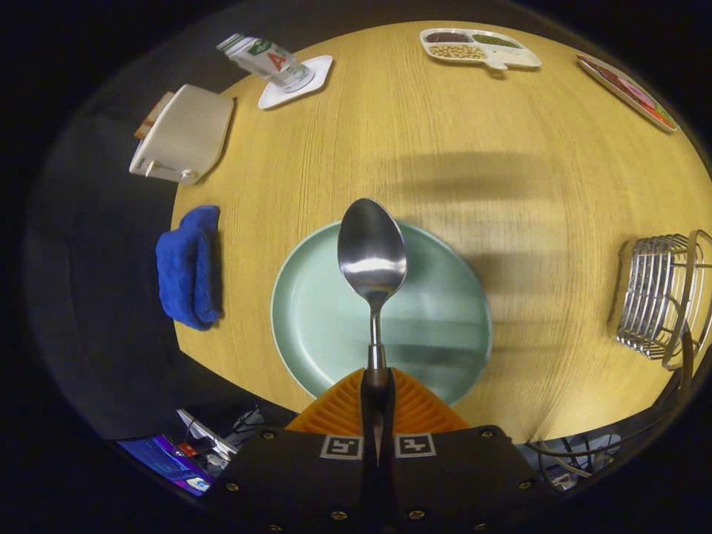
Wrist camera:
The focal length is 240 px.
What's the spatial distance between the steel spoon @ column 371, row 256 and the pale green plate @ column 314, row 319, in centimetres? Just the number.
12.2
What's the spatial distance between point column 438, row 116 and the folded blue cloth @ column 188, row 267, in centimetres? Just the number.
35.3
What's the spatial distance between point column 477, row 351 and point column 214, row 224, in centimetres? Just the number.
37.5
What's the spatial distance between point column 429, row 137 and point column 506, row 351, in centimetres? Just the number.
23.2
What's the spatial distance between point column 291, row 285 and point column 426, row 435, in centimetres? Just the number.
19.4
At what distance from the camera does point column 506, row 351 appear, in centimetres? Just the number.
15.7
